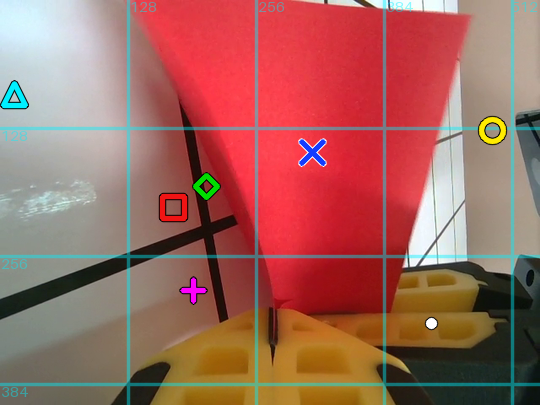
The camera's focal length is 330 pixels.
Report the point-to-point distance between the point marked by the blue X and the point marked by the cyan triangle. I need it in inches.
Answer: I get 2.7 inches.
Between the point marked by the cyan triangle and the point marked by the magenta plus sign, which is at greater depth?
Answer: Farther: the point marked by the magenta plus sign
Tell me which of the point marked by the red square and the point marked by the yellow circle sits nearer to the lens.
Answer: Going with the point marked by the red square.
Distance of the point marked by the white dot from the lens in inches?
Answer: That's 4.1 inches.
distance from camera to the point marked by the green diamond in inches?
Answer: It's 4.3 inches away.
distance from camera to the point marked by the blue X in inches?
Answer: The point marked by the blue X sits about 3.7 inches away.
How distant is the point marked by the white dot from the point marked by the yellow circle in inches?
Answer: Straight line: 20.7 inches.
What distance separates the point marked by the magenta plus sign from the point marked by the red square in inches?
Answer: Around 1.1 inches, point to point.
